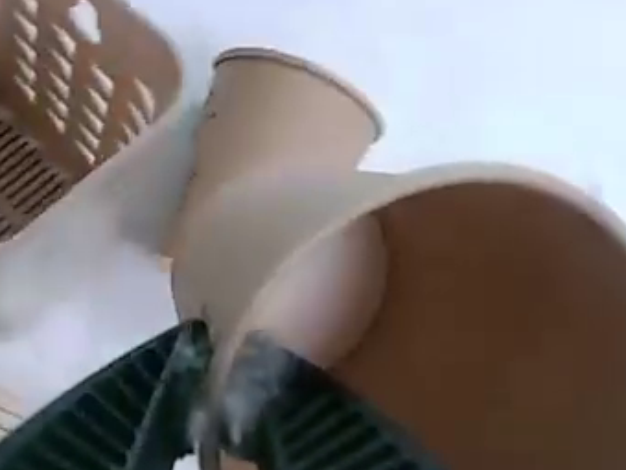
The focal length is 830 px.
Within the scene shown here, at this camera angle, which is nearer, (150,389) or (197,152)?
(150,389)

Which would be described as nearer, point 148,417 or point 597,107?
point 148,417

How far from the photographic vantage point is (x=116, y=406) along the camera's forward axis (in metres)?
0.110

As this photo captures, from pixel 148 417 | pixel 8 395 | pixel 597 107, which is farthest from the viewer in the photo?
pixel 597 107

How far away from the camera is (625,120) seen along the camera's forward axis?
42.1 cm

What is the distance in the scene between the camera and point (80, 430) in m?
0.104

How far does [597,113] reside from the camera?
417 millimetres

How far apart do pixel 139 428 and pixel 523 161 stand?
1.055 ft

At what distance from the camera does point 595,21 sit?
431 mm

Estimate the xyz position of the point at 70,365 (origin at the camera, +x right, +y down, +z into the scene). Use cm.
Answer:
(-9.3, 5.0, 31.7)

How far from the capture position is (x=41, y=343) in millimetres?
316

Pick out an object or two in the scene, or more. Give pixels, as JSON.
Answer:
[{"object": "tilted cup", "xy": [488, 343]}]

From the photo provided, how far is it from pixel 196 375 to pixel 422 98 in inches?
11.42

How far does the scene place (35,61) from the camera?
0.964 feet

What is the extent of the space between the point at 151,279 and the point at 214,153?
5.9 centimetres

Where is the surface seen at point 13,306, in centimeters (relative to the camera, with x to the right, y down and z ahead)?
(-11.5, 2.8, 31.4)

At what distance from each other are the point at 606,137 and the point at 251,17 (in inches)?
7.22

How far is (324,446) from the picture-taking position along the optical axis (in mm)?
108
